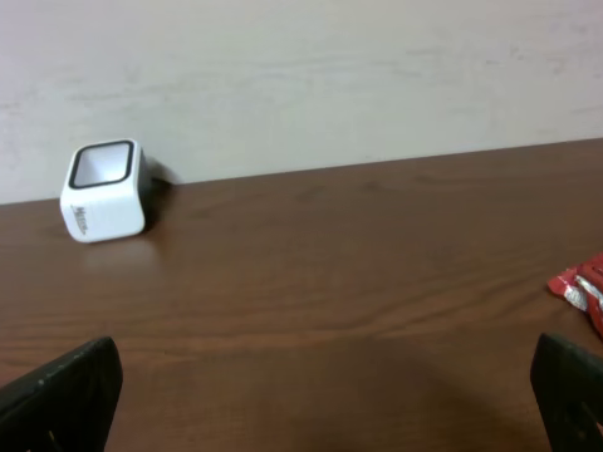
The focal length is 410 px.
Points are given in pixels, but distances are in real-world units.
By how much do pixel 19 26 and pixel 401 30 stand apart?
469 mm

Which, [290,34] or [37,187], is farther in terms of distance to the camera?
[37,187]

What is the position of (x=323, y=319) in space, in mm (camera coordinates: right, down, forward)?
(19, 80, 347)

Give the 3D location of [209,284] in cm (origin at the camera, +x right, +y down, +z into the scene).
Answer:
(-9.0, 5.8, 40.8)

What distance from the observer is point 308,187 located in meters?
0.572

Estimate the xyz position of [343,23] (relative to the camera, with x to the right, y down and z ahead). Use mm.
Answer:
(54, -259, 515)

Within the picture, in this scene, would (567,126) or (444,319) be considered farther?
(567,126)

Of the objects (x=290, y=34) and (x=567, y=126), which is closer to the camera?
(x=290, y=34)

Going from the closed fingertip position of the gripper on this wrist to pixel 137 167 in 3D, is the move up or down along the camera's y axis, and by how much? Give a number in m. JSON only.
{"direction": "up", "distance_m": 0.106}

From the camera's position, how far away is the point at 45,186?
0.609 m

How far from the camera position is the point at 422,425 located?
25.4cm

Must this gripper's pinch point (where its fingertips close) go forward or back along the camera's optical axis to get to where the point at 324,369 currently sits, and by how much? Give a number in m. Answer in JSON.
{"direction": "forward", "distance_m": 0.208}

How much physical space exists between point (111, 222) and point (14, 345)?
163mm

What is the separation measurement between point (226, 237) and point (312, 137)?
8.18 inches

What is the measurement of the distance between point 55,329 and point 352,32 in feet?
1.544

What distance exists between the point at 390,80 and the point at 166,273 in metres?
0.380

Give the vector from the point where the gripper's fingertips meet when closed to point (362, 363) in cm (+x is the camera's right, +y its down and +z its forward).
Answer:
(4.1, 6.8, 20.8)

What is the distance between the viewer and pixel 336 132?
0.588 meters

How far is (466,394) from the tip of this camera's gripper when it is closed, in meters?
0.218

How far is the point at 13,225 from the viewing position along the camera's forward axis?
1.903 feet

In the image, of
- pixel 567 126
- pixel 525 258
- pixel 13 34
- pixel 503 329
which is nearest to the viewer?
pixel 503 329

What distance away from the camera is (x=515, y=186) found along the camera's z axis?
50.7 cm

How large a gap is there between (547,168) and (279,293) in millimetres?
412

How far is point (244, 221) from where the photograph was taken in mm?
508

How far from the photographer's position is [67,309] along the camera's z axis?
40.2 centimetres

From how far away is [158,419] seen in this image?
0.285m

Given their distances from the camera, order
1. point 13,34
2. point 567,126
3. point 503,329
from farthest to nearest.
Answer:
point 567,126
point 13,34
point 503,329
